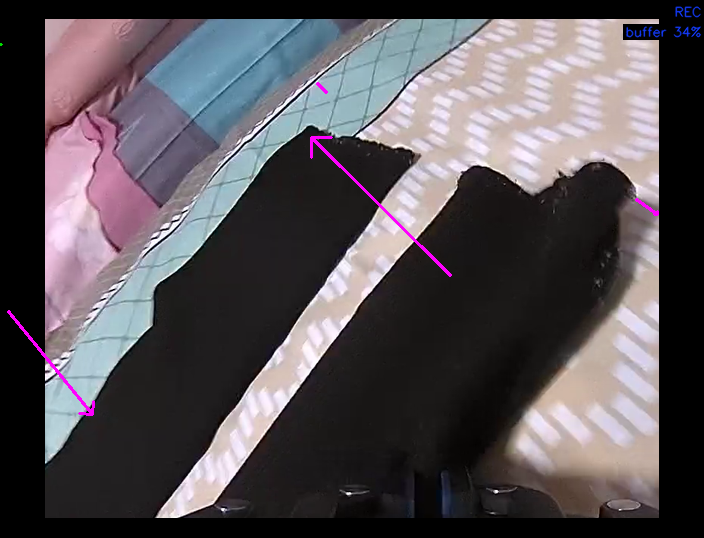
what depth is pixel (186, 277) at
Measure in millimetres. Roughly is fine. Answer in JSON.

{"result_mm": 306}

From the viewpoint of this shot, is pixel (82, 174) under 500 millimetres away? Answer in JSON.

{"result": false}

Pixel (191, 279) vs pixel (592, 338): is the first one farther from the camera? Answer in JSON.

{"result": true}

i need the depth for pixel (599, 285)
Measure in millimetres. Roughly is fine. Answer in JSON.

{"result_mm": 140}

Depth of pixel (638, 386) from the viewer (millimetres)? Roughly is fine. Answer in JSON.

{"result_mm": 126}

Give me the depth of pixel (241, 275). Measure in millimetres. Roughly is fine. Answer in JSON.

{"result_mm": 276}

